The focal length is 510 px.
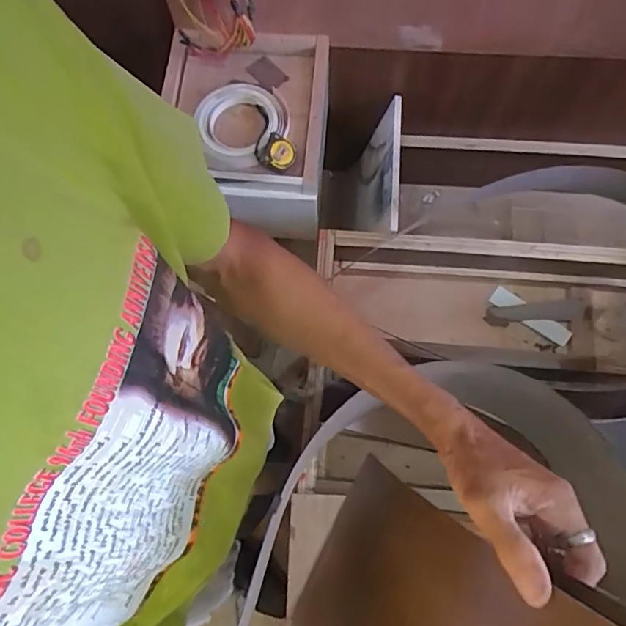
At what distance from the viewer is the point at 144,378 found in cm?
26.6

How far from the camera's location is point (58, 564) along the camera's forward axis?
0.250m

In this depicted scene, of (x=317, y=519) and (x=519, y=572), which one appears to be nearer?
(x=519, y=572)

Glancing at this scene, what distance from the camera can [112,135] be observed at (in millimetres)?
248

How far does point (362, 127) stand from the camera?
1594mm

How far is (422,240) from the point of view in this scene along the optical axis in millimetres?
1174

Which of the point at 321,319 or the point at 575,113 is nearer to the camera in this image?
the point at 321,319

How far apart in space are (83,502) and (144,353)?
0.083 metres

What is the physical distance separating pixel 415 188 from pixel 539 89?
0.493 metres

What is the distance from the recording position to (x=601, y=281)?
1269mm

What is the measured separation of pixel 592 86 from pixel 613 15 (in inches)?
7.17

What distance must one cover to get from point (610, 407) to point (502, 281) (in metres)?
0.393

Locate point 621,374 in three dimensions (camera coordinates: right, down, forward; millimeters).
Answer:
(654, 130, 1086)

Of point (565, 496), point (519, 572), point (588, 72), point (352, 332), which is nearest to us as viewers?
point (519, 572)

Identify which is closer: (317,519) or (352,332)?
(352,332)

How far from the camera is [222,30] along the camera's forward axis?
1.097 meters

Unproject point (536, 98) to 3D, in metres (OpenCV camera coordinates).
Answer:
(0.606, -0.580, 1.388)

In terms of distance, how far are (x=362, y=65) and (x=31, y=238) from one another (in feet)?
4.776

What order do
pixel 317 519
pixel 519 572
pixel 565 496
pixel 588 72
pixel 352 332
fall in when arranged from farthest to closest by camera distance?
1. pixel 588 72
2. pixel 317 519
3. pixel 352 332
4. pixel 565 496
5. pixel 519 572

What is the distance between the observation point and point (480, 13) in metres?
1.264

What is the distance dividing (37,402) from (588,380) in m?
1.143

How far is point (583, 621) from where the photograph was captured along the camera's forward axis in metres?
0.281

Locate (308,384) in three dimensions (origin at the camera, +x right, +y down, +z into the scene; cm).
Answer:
(-0.8, 15.0, 107.7)
